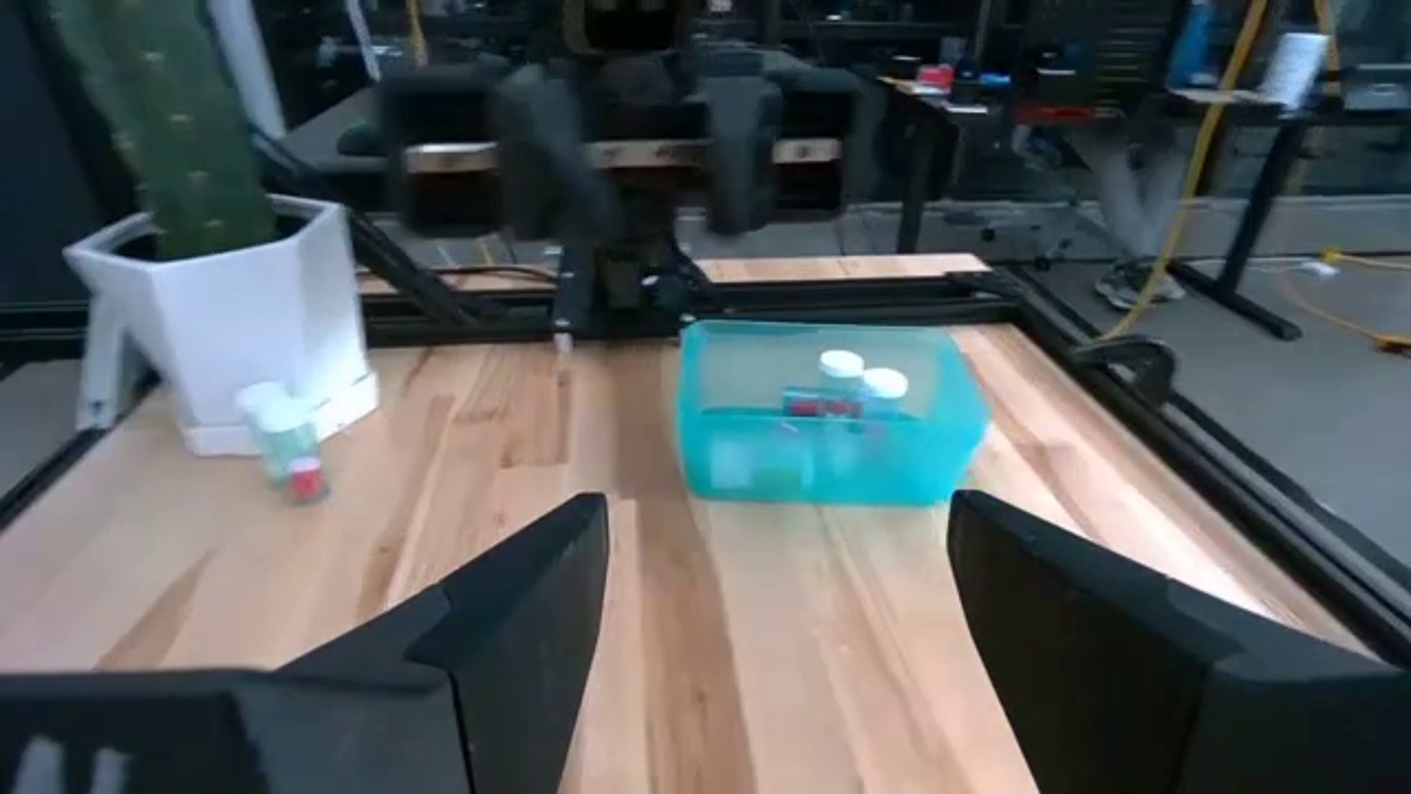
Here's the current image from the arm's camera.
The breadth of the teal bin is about 17.6 centimetres.
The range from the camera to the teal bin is 41.4 centimetres.
